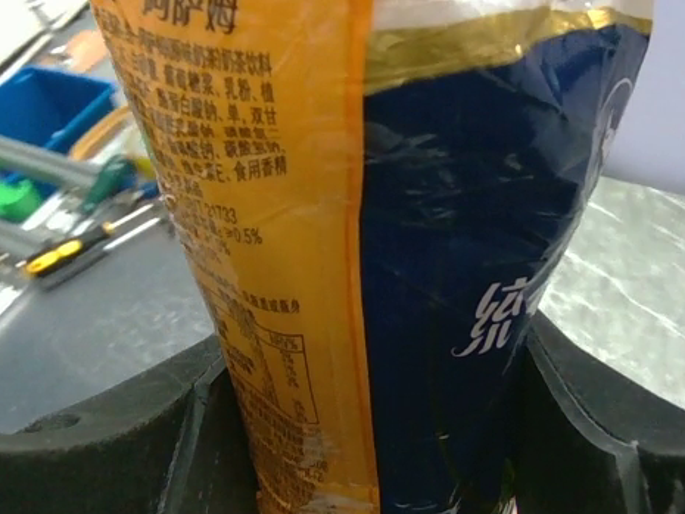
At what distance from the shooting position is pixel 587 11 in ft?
0.207

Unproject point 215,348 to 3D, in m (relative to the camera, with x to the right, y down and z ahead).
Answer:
(-0.021, 0.015, 0.110)

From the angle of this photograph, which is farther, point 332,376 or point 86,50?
point 86,50

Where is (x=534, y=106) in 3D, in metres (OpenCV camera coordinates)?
(0.020, -0.015, 0.063)

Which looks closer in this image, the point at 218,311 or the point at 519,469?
the point at 218,311

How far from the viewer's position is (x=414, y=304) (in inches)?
3.01

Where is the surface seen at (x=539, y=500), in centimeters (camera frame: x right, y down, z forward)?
(3.1, 3.8, 9.8)

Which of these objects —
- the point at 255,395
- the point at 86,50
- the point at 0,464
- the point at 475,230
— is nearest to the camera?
the point at 0,464

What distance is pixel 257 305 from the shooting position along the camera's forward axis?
8.1 cm

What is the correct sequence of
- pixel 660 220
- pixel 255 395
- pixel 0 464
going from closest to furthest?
pixel 0 464 < pixel 255 395 < pixel 660 220

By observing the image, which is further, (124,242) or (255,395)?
(124,242)

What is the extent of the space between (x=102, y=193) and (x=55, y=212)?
7.6cm

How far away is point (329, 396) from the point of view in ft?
0.284

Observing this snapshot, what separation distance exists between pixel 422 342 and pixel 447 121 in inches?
1.18

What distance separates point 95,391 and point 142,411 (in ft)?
2.134

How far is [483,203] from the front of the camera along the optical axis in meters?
0.070

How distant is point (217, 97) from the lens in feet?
0.209

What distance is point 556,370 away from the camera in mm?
95

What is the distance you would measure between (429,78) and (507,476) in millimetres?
77

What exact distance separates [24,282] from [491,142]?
2.701ft

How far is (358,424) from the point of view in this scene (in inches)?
3.50

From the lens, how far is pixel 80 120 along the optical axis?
150.5 cm
